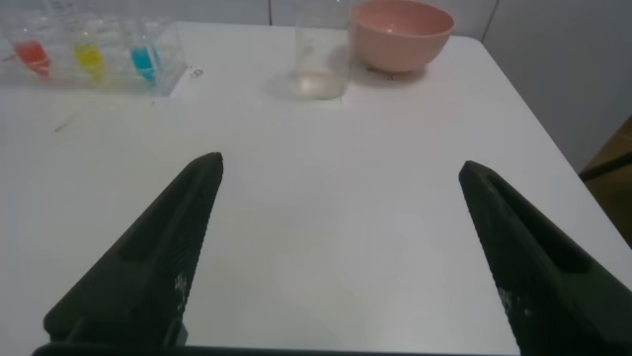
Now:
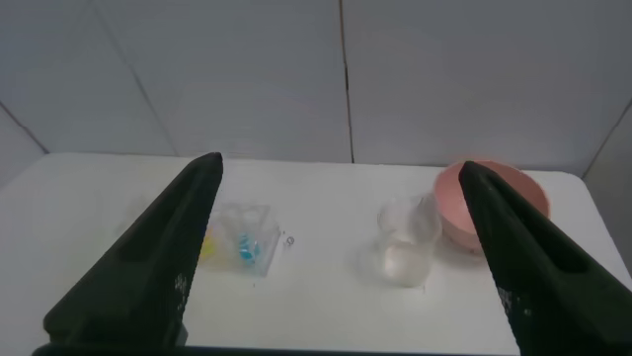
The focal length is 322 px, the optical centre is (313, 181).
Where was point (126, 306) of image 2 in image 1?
on the gripper
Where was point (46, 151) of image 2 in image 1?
out of view
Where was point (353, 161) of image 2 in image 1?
[271, 24]
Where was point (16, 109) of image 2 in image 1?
out of view
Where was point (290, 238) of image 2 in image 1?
[199, 71]
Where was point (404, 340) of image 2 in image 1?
[321, 134]
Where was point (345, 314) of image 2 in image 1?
[258, 120]
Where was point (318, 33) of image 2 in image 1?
out of view
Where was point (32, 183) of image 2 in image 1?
out of view
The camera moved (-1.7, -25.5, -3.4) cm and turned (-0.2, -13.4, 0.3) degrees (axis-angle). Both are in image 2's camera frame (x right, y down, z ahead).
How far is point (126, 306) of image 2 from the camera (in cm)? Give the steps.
Match in image 1: it moves with the camera, so can't triangulate
Depth ≈ 6.5 cm
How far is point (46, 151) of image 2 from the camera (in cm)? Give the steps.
Match in image 1: out of view, so can't triangulate
Depth ≈ 81.5 cm
